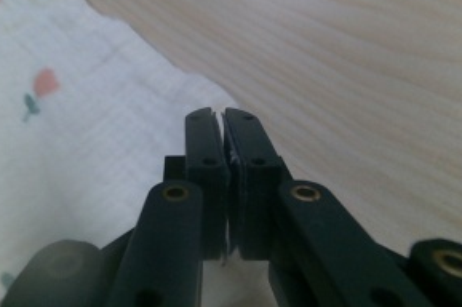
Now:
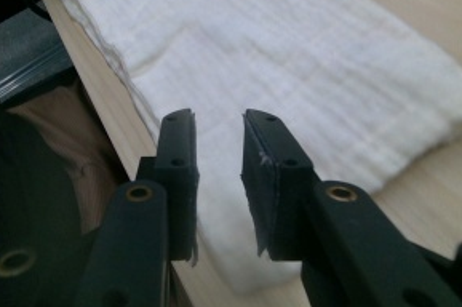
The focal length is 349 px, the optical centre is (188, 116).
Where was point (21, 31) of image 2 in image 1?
out of view
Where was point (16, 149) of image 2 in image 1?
out of view
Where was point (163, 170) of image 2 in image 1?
on the gripper
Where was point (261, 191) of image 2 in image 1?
on the gripper
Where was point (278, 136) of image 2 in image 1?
on the gripper
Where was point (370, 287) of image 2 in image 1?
on the gripper
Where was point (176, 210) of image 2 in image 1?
on the gripper
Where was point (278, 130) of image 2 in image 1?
on the gripper
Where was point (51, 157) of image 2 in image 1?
out of view
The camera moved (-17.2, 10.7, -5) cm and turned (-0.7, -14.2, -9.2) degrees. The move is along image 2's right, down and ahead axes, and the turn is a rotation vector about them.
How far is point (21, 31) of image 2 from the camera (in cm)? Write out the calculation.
Match in image 1: out of view, so can't triangulate
Estimated depth ≈ 160.1 cm
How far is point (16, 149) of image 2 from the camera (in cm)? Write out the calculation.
Match in image 1: out of view, so can't triangulate
Estimated depth ≈ 28.8 cm
